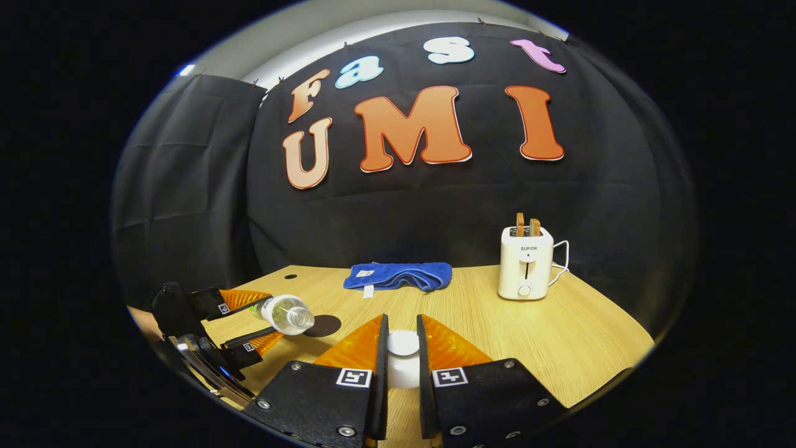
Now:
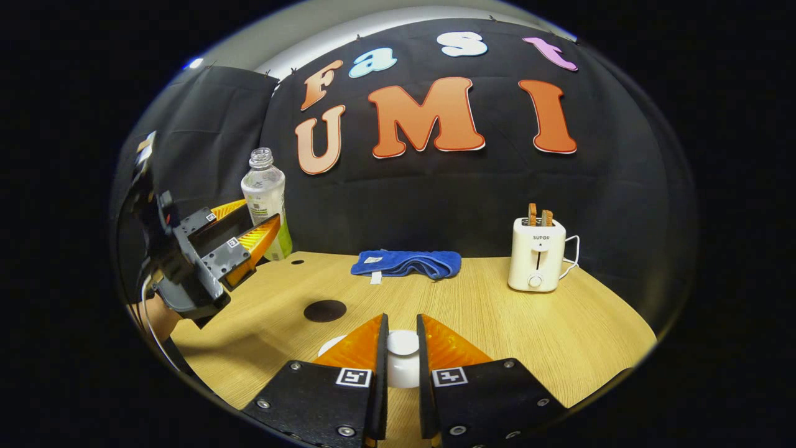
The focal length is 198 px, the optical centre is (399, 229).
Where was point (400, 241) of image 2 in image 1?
[391, 254]
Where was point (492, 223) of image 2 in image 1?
[480, 234]
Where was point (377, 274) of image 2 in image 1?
[369, 287]
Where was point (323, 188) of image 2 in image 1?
[312, 203]
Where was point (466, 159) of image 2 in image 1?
[453, 171]
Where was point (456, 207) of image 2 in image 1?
[444, 219]
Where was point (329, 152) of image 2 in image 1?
[317, 166]
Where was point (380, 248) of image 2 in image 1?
[371, 261]
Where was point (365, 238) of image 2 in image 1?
[356, 251]
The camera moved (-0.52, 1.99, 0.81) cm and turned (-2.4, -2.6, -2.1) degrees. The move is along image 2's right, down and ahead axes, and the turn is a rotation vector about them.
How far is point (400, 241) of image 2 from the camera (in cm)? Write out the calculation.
Match in image 1: (391, 254)
Lens distortion: small
With the camera's turn undone = (391, 254) rotated by (2.4, 2.6, 2.1) degrees = (399, 245)
Parallax in y = 245 - 241 = 4 px, too small to triangulate
Depth ≈ 65.8 cm
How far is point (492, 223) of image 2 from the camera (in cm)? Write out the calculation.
Match in image 1: (480, 234)
Lens distortion: small
With the camera's turn undone = (480, 234) rotated by (2.4, 2.6, 2.1) degrees = (491, 229)
Parallax in y = 229 - 223 = 6 px, too small to triangulate
Depth ≈ 52.6 cm
